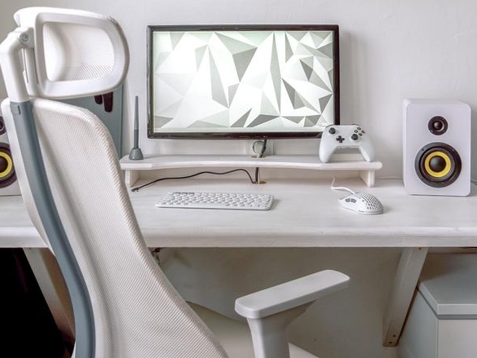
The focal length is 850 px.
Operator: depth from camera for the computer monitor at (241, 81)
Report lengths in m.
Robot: ~2.466 meters
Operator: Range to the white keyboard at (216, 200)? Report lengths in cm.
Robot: ~215.7 centimeters
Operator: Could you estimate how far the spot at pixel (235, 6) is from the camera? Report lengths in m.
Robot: ~2.522 meters
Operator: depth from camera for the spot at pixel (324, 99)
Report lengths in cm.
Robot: ~247.8 centimeters
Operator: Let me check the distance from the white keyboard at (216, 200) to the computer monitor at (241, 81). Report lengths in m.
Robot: ~0.453 meters
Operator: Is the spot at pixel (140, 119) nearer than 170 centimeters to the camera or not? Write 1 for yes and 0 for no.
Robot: 0
